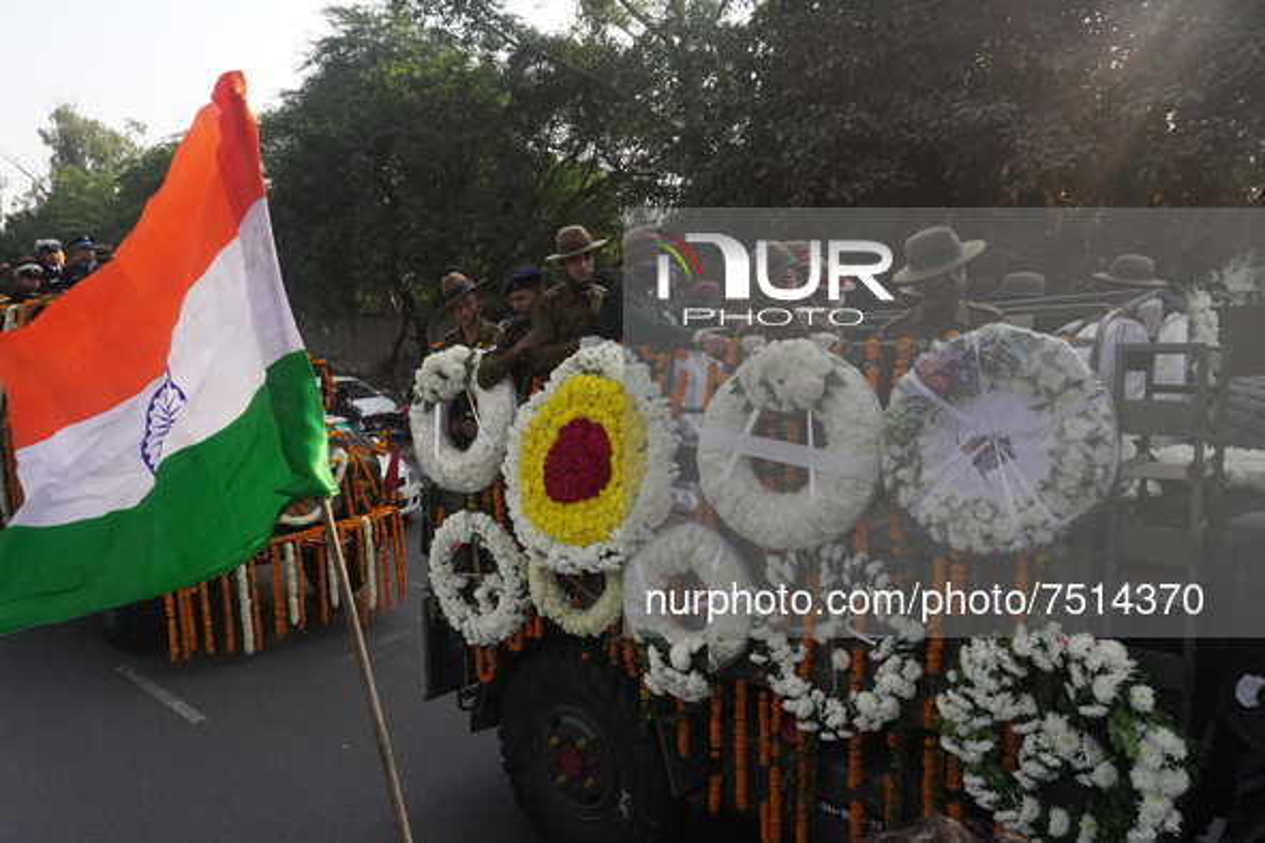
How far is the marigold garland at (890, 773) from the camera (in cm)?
319.0
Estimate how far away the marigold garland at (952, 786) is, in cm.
304.3
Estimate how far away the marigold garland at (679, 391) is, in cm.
374.2
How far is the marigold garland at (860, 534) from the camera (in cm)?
317.8
